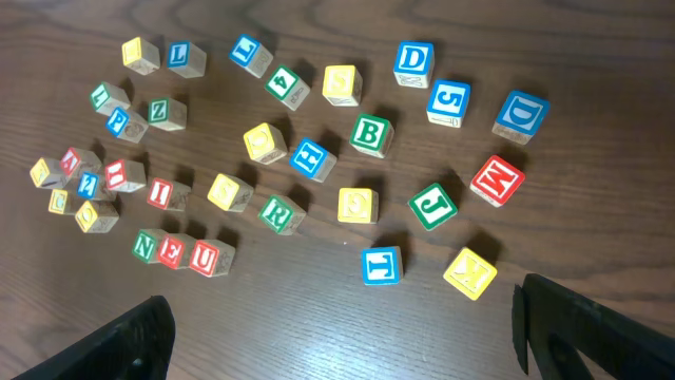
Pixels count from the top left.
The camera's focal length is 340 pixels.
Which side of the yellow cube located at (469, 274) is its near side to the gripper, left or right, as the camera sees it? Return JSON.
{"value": "left"}
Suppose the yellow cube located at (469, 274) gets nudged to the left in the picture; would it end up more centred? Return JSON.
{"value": "yes"}
